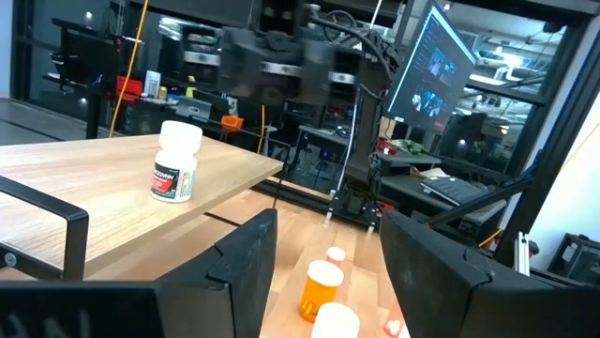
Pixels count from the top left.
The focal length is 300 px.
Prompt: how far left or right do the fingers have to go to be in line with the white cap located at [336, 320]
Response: right by 2.0 centimeters

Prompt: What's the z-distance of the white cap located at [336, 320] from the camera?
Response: roughly 27.4 centimeters

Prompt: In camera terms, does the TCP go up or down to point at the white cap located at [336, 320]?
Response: down

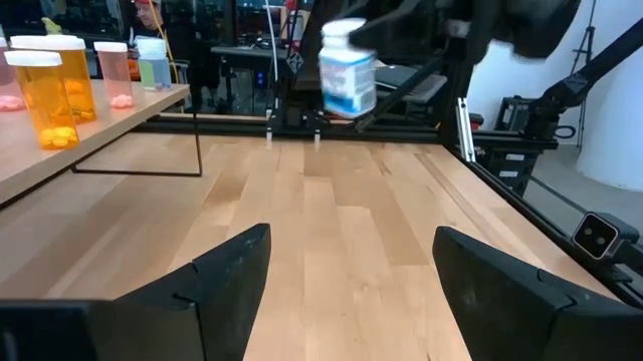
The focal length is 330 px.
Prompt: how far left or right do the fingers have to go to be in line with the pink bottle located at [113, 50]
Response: left by 23.2 centimeters

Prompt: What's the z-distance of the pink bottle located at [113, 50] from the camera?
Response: roughly 33.6 centimeters

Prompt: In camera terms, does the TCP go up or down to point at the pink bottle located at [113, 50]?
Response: up

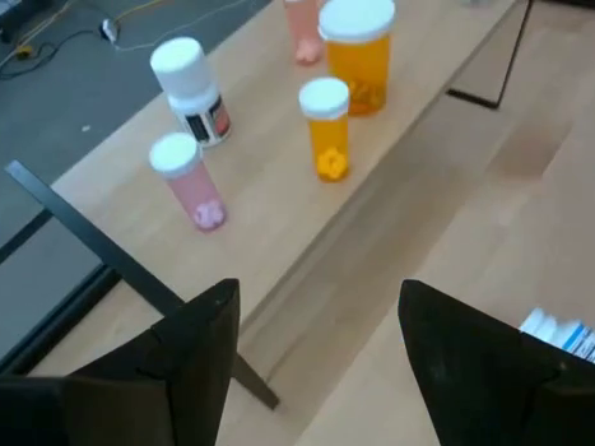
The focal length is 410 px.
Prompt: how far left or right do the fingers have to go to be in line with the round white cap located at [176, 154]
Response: left by 6.6 centimeters

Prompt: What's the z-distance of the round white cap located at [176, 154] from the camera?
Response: roughly 22.2 centimeters

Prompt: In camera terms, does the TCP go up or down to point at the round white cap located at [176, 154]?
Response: up

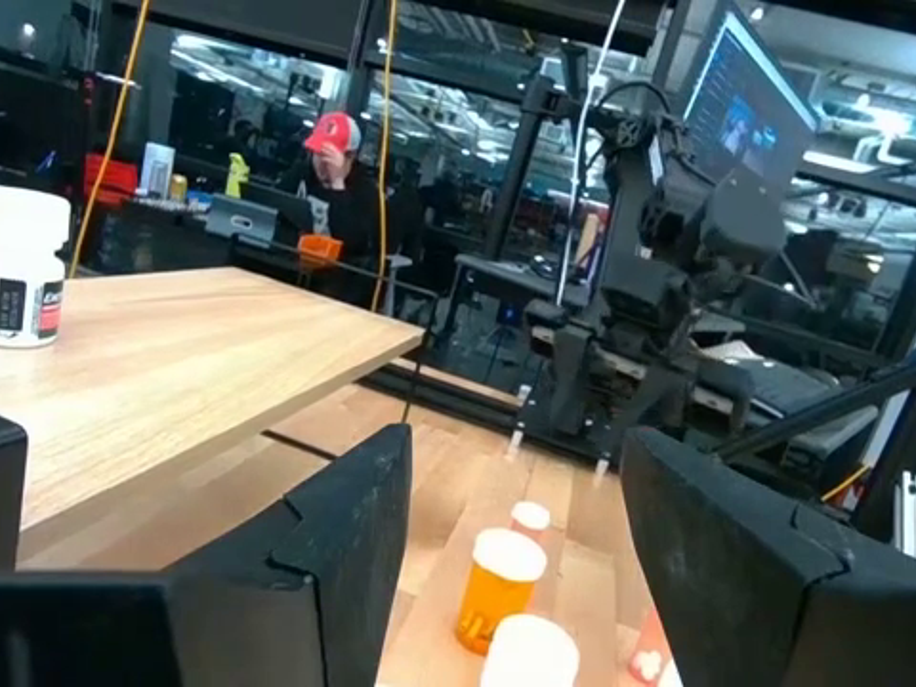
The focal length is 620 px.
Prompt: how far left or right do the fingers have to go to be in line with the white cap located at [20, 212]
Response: left by 20.2 centimeters

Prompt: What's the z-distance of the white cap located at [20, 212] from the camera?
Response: roughly 26.4 centimeters

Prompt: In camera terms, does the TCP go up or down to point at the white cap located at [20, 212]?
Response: up

